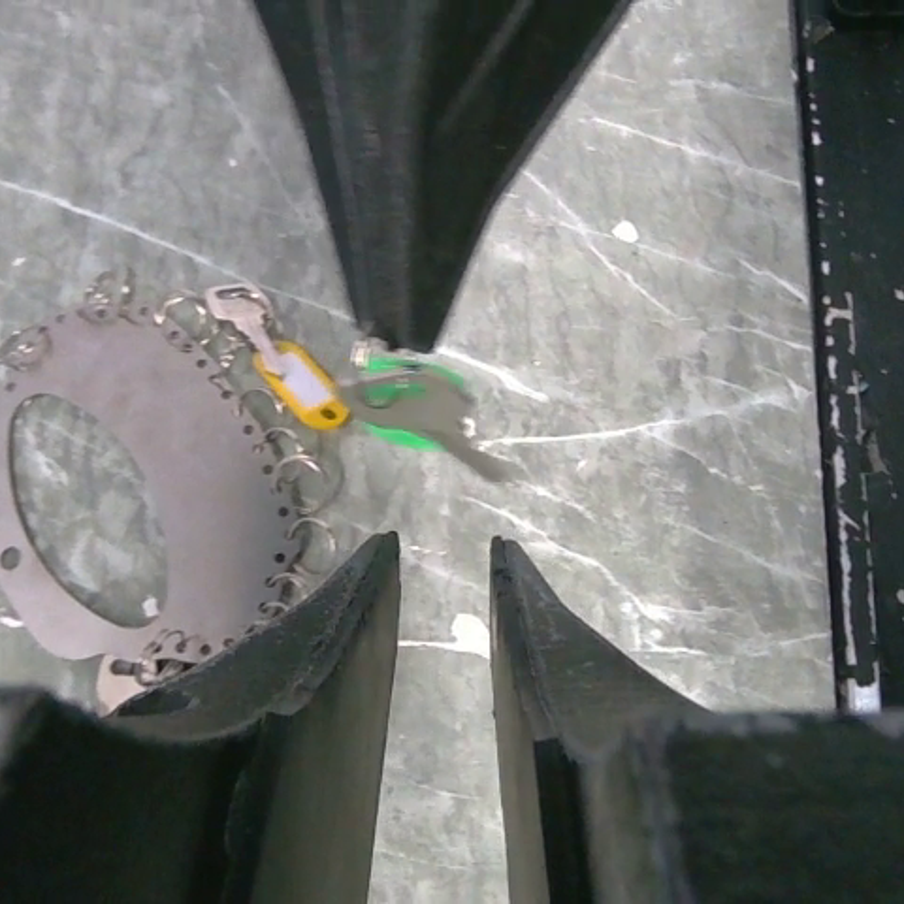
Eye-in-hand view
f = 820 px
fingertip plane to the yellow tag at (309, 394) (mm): 143
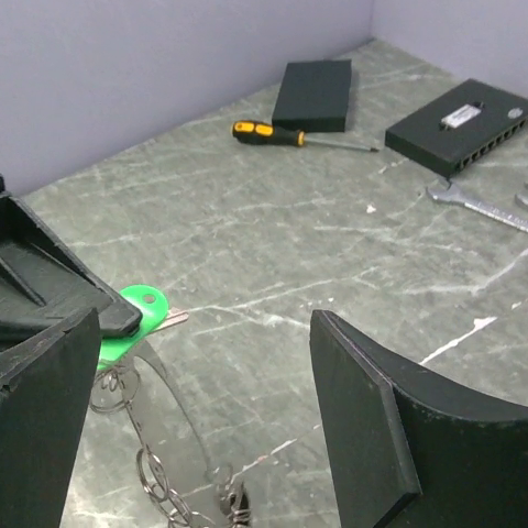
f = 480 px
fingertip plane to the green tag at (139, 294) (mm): 35
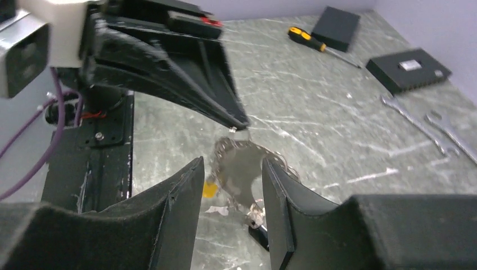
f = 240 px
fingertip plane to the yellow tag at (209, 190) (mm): 89
